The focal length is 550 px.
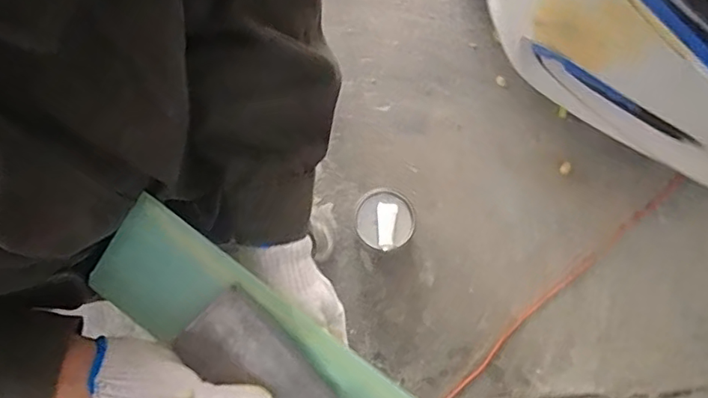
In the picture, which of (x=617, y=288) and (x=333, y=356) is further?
(x=617, y=288)

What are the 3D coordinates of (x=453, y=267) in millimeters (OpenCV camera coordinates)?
(264, 181, 1447)

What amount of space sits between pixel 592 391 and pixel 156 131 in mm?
1389

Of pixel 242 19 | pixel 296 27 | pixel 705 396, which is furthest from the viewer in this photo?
pixel 705 396

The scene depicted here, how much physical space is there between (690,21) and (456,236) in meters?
0.729

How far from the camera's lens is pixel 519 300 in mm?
1421

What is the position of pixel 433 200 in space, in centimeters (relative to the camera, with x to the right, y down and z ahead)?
(21.4, 0.3, 147.0)

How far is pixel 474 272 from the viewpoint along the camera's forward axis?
1.435 metres

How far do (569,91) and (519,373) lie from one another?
0.711m

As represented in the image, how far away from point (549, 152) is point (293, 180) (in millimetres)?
1217

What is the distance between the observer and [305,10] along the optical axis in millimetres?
421

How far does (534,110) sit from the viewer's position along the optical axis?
151.2 centimetres

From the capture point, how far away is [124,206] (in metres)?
0.396

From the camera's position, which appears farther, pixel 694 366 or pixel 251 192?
pixel 694 366

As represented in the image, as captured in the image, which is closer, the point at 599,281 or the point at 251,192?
the point at 251,192

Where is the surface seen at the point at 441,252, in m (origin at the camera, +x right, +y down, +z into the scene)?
(0.231, 0.142, 1.455)

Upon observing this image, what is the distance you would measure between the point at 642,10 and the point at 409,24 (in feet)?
2.424

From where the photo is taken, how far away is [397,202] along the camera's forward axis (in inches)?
51.94

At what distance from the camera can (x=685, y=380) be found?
140.8cm

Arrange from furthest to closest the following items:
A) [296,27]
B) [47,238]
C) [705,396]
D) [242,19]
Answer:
[705,396] > [296,27] > [242,19] > [47,238]

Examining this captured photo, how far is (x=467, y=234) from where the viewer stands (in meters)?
1.450

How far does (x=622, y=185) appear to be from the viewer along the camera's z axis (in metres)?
1.471

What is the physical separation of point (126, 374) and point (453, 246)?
3.745 feet
